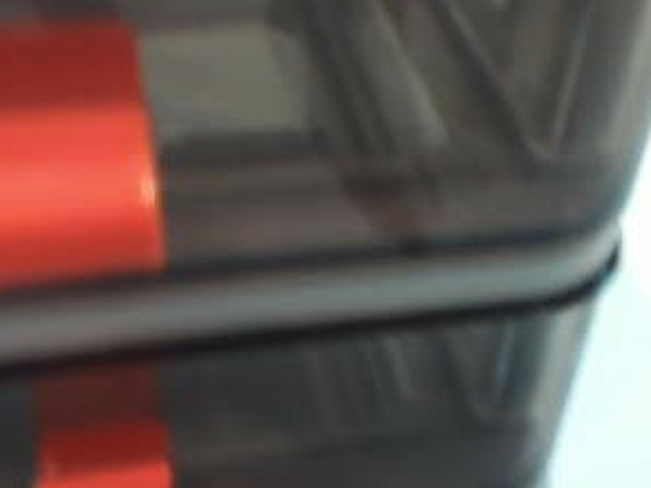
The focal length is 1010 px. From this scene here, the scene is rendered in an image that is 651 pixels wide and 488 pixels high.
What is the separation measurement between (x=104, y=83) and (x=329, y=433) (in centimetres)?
7.1

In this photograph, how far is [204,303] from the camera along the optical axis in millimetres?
129

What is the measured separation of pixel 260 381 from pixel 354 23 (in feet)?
0.180

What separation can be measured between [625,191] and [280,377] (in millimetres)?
53

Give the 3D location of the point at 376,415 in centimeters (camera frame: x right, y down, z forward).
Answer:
(0.8, 2.5, 15.3)

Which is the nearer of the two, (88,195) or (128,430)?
(88,195)

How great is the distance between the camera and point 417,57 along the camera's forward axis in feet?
0.379

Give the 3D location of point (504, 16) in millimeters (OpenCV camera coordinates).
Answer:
(20, -26, 114)

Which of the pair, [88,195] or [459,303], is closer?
[88,195]

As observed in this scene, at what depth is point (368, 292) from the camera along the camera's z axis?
0.134 meters

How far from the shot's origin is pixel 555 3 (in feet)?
0.371

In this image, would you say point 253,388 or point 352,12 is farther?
point 253,388

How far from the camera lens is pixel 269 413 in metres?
0.147

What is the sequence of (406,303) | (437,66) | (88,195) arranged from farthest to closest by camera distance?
(406,303) > (437,66) > (88,195)

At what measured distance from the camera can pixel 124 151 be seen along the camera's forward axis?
9.6 centimetres

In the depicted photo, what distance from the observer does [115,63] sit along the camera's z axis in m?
0.104

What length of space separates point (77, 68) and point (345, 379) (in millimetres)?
64

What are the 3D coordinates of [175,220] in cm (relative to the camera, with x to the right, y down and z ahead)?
(-1.8, -0.3, 12.1)

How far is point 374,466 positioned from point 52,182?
0.085 meters

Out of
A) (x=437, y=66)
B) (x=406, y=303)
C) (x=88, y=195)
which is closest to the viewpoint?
(x=88, y=195)

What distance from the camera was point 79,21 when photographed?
0.347 ft

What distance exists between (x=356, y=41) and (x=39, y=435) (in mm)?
67

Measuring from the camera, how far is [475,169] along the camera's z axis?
12.6 centimetres
